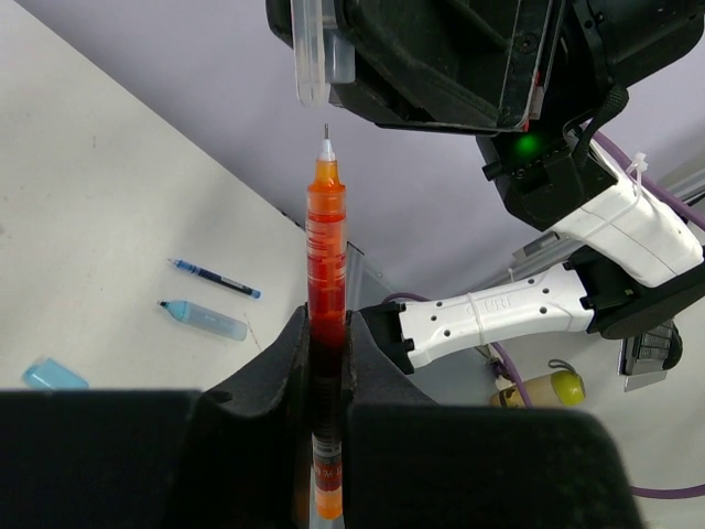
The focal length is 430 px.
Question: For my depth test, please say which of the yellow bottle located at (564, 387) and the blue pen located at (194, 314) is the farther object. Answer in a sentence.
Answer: Between the yellow bottle located at (564, 387) and the blue pen located at (194, 314), the object deeper in the scene is the yellow bottle.

